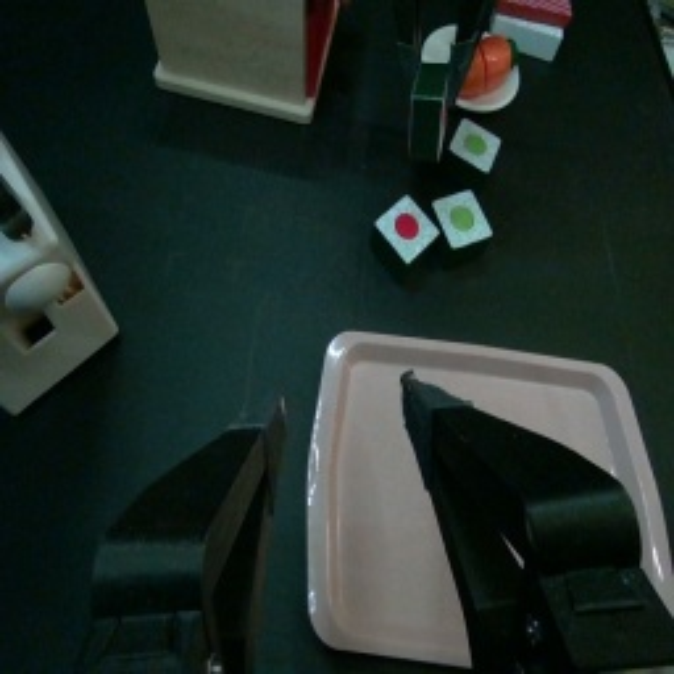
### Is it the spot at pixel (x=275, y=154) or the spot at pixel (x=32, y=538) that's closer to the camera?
spot at pixel (x=32, y=538)

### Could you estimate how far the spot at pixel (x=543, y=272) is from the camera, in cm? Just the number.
33.4

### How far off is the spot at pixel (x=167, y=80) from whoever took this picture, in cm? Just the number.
38.2

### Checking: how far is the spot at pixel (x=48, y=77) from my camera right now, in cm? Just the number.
37.9

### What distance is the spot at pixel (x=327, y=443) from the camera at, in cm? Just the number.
26.4

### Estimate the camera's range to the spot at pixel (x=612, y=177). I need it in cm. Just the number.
37.6

